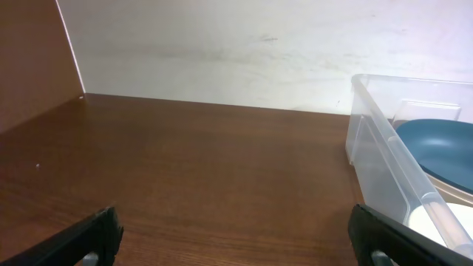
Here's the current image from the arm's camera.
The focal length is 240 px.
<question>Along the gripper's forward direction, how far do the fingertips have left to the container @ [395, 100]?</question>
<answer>33.8 centimeters</answer>
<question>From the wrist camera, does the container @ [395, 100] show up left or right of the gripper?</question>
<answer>Right</answer>
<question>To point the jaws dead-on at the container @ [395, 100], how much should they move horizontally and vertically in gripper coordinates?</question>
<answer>Right: 28.1 centimeters, down: 6.1 centimeters</answer>
